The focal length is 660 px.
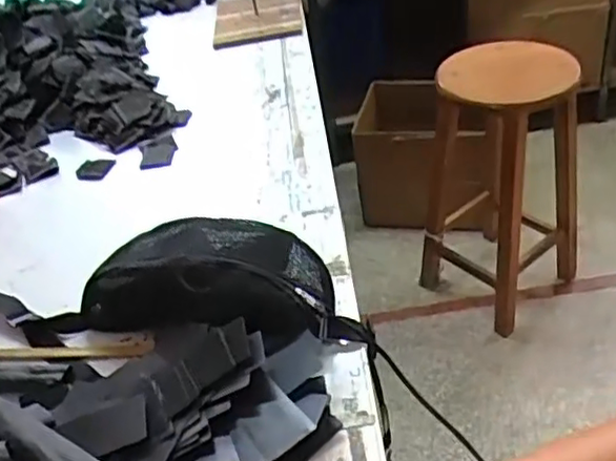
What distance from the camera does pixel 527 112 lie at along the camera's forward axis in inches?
52.55

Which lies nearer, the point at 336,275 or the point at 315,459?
the point at 315,459

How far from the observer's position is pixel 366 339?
2.187 feet

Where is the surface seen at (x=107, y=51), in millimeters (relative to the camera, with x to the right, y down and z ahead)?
(-360, -321, 1193)

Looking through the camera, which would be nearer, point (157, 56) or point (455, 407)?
point (157, 56)

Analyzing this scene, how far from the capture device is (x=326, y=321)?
0.639m

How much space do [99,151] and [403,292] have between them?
106.8cm

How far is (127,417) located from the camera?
586 mm

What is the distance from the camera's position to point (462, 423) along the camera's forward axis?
4.904ft

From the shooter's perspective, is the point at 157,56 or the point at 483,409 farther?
the point at 483,409

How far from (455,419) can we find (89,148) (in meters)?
0.988

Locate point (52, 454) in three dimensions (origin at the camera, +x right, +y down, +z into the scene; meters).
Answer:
(-0.211, 0.185, 0.548)

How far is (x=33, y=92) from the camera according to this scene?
1134mm

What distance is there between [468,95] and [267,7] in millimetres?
570

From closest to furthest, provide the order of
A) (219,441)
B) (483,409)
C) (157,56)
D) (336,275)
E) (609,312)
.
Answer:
(219,441), (336,275), (157,56), (483,409), (609,312)

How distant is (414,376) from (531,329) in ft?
1.014

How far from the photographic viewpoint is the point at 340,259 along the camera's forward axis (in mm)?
771

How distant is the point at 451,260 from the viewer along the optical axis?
1.697 m

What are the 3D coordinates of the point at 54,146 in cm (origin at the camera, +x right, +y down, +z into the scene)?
(-41.0, -13.6, 107.3)

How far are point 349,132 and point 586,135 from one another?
0.735 meters

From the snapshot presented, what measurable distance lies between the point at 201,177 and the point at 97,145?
19.3cm

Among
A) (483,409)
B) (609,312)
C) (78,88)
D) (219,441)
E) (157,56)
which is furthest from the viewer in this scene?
(609,312)

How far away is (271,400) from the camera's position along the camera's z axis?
0.585 meters
